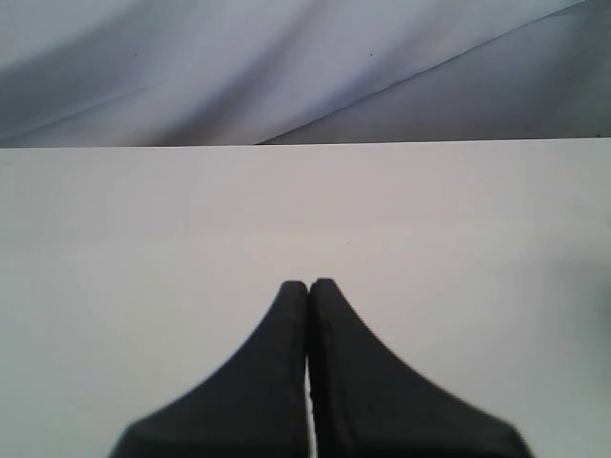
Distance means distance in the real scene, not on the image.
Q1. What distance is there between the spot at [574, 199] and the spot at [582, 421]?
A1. 32 centimeters.

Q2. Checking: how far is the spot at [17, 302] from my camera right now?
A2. 41 centimeters.

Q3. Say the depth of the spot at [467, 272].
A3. 44 centimeters.

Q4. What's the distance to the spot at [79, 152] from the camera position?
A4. 68 centimeters.

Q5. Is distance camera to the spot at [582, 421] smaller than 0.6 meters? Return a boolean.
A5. True

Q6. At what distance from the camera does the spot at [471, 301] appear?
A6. 41 centimeters.

